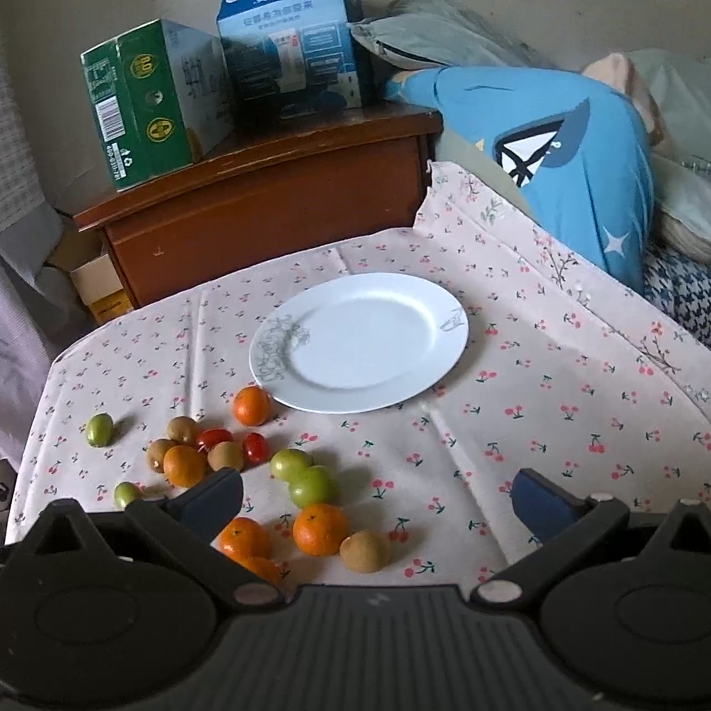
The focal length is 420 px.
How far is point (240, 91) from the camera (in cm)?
57.8
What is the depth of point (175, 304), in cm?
49.9
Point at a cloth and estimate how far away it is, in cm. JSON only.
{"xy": [569, 139], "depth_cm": 25.7}
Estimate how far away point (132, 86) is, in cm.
32.5
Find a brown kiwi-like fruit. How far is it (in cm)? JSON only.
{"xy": [158, 448], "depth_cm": 29.4}
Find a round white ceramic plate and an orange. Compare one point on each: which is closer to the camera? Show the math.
Round white ceramic plate: pixel (362, 343), depth ≈ 38.4 cm
Orange: pixel (322, 526), depth ≈ 22.7 cm
Compare the depths: 22.7 < 38.4
Closer to the camera: orange
